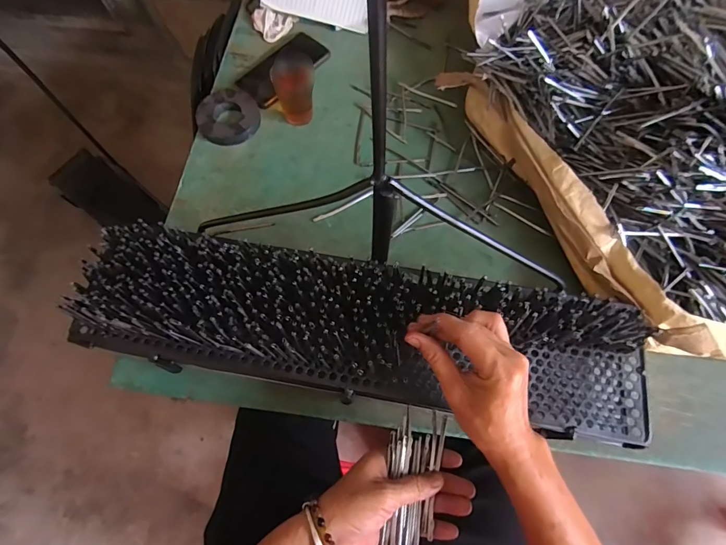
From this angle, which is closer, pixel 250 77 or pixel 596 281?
pixel 596 281

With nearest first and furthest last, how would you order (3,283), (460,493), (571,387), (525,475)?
(525,475) < (460,493) < (571,387) < (3,283)

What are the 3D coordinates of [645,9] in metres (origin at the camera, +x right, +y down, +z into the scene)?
(0.376, -0.350, 0.512)

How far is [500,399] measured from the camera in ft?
0.92

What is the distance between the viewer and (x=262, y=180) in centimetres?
58.7

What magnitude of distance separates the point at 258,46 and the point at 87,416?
105.0 cm

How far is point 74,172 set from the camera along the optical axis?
4.171 feet

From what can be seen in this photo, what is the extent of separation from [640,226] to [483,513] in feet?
1.30

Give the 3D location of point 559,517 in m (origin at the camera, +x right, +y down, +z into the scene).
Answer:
(0.147, 0.183, 0.289)

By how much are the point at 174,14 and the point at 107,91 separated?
0.39m

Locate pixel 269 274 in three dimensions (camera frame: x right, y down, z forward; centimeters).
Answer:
(-9.6, 0.2, 39.3)

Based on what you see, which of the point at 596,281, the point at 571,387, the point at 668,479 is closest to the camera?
the point at 571,387

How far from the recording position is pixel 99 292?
38.7 centimetres

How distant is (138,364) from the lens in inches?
18.77

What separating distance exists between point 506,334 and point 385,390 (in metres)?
0.13

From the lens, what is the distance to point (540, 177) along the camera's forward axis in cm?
51.1

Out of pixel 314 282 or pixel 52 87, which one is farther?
pixel 52 87

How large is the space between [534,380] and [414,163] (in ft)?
1.16

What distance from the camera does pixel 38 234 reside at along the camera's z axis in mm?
1338

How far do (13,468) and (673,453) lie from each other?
1.42 m

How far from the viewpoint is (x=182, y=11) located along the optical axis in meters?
1.21

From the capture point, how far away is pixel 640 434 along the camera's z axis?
380 mm

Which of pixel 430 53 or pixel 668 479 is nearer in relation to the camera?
pixel 430 53
